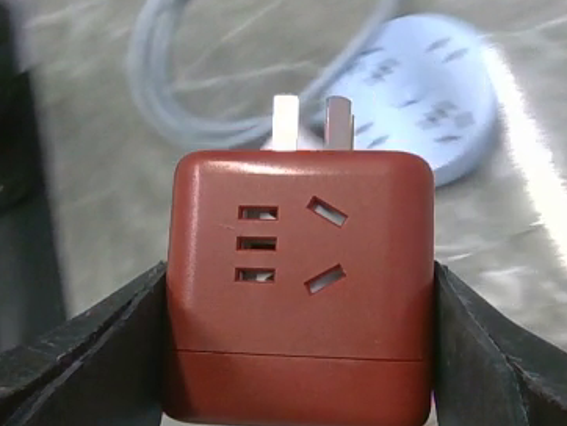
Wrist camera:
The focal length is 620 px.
> hey, is the gripper to the right of the round pale blue socket hub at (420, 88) right now? True or false?
False.
> With respect to the red-brown cube plug adapter, where is the round pale blue socket hub in depth from the camera: farther or closer?
Farther.
> If you use the round pale blue socket hub as a reference, is the red-brown cube plug adapter on the left or the right in the photo?
Left.
> in the photo, does the red-brown cube plug adapter have to go down or up to get to the round pale blue socket hub?
Up.
